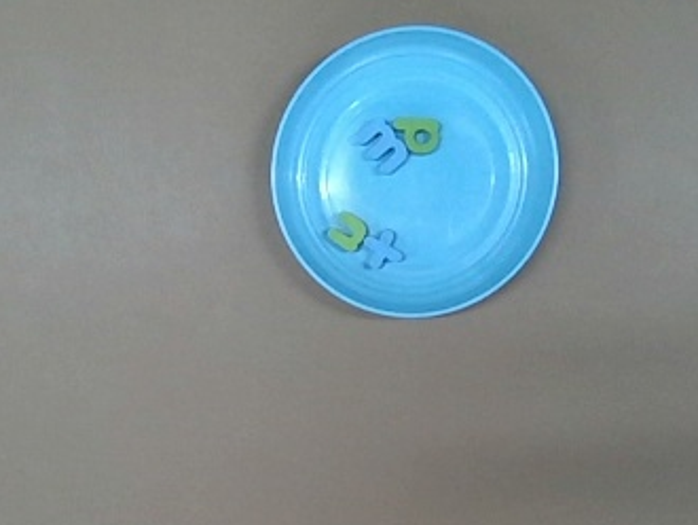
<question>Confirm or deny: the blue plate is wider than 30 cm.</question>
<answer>No</answer>
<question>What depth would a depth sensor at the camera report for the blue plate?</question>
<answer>~58.9 cm</answer>
